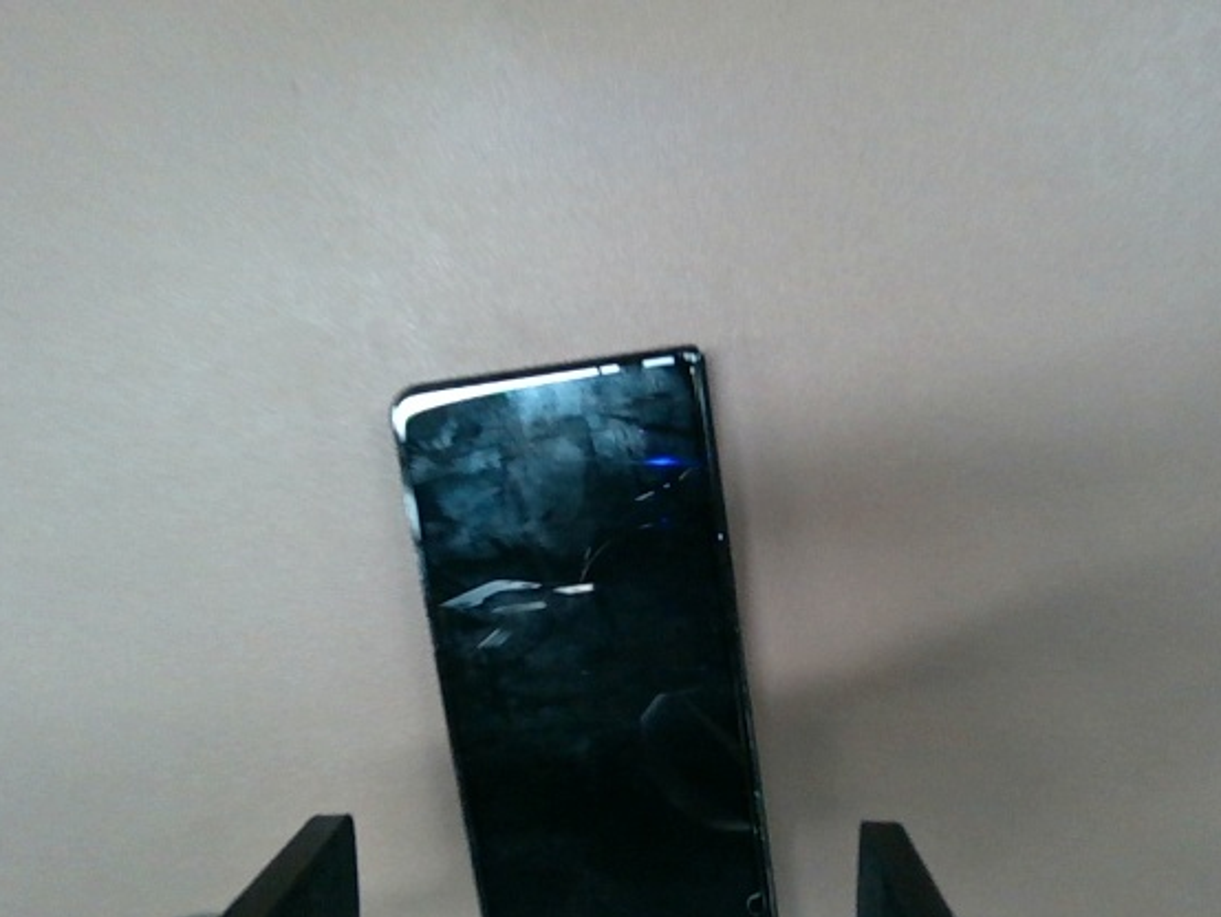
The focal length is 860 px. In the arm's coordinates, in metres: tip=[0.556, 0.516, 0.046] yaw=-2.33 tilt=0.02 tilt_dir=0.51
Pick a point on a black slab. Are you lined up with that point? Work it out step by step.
Black slab: at (589, 671)
Spot straight below the gripper: (626, 769)
Offset right in the image ≈ -0.008 m
Offset up in the image ≈ 0.024 m
Image right, in the arm's axes = (cos(yaw), sin(yaw)) = (cos(-2.33), sin(-2.33)) = (-0.688, -0.725)
Image up, in the arm's axes = (-sin(yaw), cos(yaw)) = (0.725, -0.688)
Move = offset right × image right + offset up × image up = -0.008 × (-0.688, -0.725) + 0.024 × (0.725, -0.688) = (0.023, -0.011) m
New position = tip + move = (0.556, 0.516) + (0.023, -0.011) = (0.579, 0.505) m
Distance to move = √(0.023² + (-0.011)²) = 0.025 m
Lined up (within 0.02 m)? 0.025 ≥ 0.02, so no
